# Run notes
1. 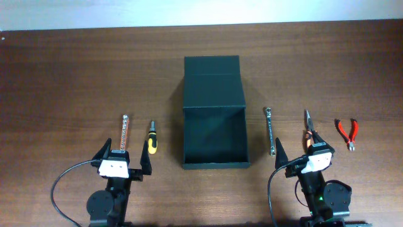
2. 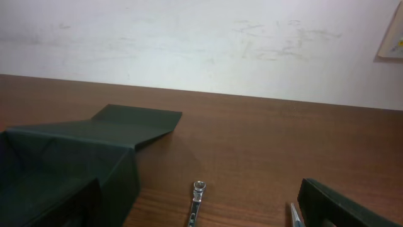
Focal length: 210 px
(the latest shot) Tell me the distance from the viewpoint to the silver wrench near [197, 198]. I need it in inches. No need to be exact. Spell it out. twelve inches
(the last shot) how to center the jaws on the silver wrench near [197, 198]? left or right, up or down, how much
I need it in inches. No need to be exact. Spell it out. zero inches to the left and seven inches down
